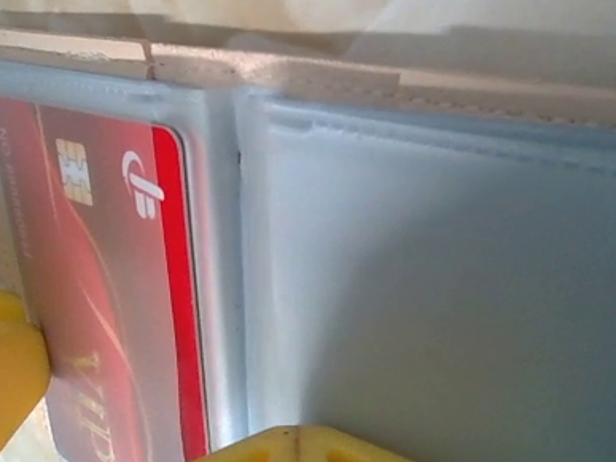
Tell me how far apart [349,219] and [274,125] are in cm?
1.5

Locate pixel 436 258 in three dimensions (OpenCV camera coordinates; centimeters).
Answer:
(1.5, 0.3, 7.2)

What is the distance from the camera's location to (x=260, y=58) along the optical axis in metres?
0.09

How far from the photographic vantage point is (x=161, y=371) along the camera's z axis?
0.357ft

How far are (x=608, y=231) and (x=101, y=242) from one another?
3.19 inches

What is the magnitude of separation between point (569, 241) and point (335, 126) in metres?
0.03

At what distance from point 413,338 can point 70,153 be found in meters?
0.07

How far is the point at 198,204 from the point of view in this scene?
0.295ft

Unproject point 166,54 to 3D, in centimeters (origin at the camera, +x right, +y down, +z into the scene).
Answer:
(-2.1, -2.7, 9.4)

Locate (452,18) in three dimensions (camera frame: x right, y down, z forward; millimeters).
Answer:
(16, -24, 70)

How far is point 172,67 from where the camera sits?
0.09m

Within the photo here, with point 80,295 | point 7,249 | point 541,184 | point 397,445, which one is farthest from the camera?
point 7,249

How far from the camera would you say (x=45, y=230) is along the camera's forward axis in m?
0.12

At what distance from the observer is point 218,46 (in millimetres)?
91

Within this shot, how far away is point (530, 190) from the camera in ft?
0.21

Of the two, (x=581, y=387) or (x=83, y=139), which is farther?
(x=83, y=139)

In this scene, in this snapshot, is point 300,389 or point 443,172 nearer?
point 443,172

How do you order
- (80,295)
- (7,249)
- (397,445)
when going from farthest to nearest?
(7,249), (80,295), (397,445)

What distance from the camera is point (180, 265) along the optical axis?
9.6cm

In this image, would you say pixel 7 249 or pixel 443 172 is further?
pixel 7 249

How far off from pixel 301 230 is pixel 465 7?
0.109ft

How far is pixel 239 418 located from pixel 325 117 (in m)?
0.05

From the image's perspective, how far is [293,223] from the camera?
0.270ft
